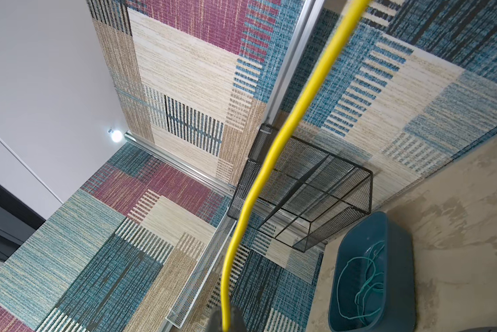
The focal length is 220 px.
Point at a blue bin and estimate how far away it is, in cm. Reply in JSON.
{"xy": [390, 325], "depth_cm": 35.4}
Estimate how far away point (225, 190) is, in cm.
94.8
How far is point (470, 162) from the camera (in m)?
0.41
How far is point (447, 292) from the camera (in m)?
0.34
